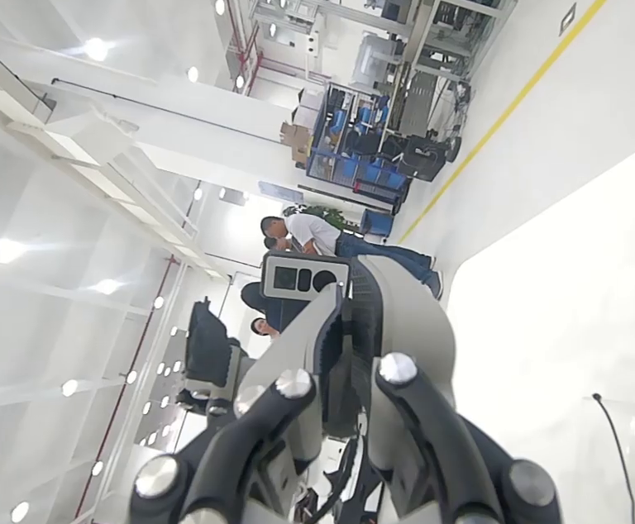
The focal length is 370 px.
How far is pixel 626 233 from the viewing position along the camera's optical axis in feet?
1.100

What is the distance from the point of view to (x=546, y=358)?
0.390 meters

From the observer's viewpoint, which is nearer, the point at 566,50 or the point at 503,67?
the point at 566,50

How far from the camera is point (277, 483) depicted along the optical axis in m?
0.077

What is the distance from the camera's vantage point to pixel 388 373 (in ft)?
0.264

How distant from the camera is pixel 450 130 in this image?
371.2cm

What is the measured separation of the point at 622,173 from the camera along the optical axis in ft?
1.206

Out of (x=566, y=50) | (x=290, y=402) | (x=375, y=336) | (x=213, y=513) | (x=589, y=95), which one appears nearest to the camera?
(x=213, y=513)

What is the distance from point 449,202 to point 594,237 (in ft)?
10.180

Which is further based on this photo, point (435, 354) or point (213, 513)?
point (435, 354)

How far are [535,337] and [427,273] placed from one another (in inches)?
100.12

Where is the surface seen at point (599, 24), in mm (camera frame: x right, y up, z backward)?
(1314, 1095, -1672)

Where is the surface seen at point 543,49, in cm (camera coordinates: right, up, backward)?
(137.1, 127.3, -218.7)

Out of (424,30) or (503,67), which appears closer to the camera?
(503,67)

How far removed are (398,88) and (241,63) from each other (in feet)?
9.588

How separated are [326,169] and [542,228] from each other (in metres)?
4.122

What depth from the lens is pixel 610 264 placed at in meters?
0.342

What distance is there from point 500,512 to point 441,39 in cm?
456.7

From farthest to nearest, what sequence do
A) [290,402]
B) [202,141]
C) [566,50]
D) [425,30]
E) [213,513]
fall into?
1. [202,141]
2. [425,30]
3. [566,50]
4. [290,402]
5. [213,513]

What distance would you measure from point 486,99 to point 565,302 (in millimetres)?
3177

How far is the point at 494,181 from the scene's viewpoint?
2.410m

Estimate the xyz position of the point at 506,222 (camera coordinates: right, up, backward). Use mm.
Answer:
(1097, 221, -2051)

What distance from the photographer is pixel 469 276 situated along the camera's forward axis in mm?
694
